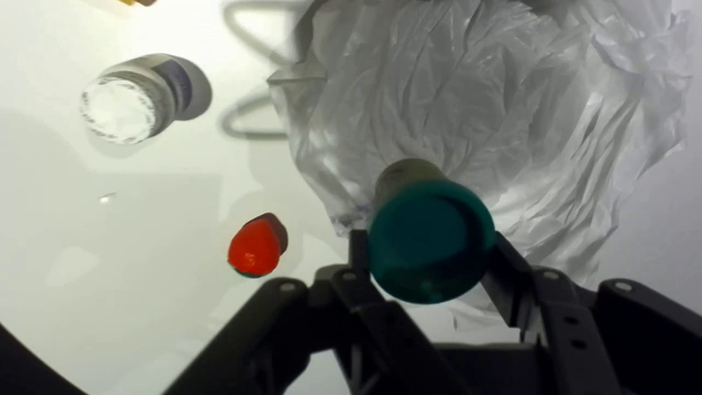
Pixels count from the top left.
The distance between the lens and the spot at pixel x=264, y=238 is 33 centimeters.
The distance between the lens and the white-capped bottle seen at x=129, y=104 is 23 centimeters.
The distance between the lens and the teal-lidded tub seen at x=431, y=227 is 16 centimeters.
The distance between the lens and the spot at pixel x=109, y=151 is 32 centimeters.
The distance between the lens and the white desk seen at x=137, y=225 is 35 centimeters.
